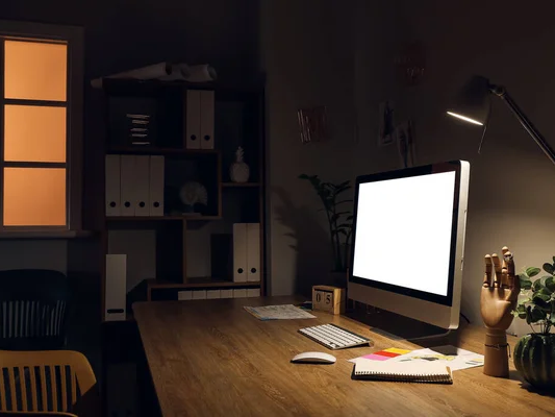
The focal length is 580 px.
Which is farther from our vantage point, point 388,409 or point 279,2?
point 279,2

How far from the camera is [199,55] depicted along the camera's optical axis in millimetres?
3377

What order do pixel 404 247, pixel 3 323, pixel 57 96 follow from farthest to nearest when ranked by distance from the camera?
pixel 57 96, pixel 3 323, pixel 404 247

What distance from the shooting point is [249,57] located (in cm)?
342

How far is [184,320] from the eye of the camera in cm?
205

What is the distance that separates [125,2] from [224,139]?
94 cm

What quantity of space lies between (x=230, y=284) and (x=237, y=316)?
875 mm

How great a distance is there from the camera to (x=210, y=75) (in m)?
3.06

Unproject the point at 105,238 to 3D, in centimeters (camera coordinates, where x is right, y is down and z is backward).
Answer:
(-86, 15, -290)

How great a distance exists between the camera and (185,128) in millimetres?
2969

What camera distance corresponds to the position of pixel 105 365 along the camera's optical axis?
3.09 m

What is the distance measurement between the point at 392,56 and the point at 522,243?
1.25 m

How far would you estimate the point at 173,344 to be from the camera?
1.67 metres

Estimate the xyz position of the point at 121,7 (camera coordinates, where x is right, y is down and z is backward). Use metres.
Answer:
(-0.88, -1.13, -3.27)

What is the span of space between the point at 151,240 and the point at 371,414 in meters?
2.35

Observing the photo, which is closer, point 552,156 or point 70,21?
point 552,156

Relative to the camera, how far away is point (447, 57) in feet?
7.34

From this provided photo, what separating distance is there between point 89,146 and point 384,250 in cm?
206

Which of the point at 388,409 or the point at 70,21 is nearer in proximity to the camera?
the point at 388,409

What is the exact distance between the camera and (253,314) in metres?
2.16

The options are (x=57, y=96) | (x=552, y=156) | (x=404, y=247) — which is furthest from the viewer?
(x=57, y=96)

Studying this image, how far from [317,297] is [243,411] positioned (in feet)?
3.78

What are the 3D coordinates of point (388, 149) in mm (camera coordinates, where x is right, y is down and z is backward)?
(527, -278, -2734)
